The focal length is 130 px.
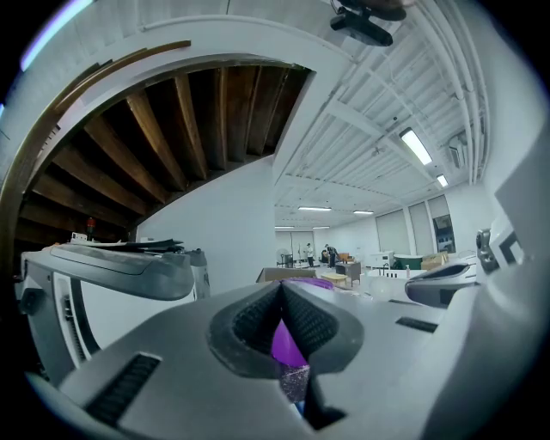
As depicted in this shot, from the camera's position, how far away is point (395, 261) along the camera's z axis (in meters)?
4.059

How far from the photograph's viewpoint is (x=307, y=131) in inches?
52.22

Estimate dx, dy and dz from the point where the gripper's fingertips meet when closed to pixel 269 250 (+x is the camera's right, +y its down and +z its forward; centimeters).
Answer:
(-11.7, 35.5, 154.9)

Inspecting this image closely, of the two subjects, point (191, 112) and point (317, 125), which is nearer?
point (191, 112)

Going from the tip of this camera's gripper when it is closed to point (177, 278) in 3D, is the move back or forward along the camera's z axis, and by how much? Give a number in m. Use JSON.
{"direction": "forward", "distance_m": 0.198}

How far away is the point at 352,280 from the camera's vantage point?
3.452 metres

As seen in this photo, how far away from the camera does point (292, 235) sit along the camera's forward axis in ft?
17.382

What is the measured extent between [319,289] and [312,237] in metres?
5.592

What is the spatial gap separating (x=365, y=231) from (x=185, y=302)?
646.9 cm

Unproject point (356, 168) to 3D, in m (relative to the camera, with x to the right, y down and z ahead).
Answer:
(1.634, -1.071, 2.368)

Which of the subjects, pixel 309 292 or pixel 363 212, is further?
pixel 363 212

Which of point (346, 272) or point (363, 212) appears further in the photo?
point (363, 212)

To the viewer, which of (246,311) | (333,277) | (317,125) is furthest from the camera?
(333,277)

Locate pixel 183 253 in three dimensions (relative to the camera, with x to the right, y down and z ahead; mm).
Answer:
(-373, 134, 440)

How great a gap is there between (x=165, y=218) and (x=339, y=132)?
8.224 ft

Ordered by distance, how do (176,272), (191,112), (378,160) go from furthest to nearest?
1. (378,160)
2. (191,112)
3. (176,272)

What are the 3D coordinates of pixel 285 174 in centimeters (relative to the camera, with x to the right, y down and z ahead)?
(16.6, -94.3, 261.4)

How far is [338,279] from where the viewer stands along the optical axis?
3.200m

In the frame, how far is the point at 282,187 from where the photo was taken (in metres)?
3.080

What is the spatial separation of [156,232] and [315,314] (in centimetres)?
177.9

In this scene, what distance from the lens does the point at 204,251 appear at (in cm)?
134.4

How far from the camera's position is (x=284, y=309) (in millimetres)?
98

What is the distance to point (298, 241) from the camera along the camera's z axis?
531.0 cm

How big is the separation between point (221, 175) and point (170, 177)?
61.0cm

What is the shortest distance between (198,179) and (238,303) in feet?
5.595

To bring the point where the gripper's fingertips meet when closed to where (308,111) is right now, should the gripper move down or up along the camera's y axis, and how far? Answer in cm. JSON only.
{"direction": "up", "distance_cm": 113.1}

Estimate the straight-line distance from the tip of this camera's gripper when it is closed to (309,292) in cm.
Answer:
2.9
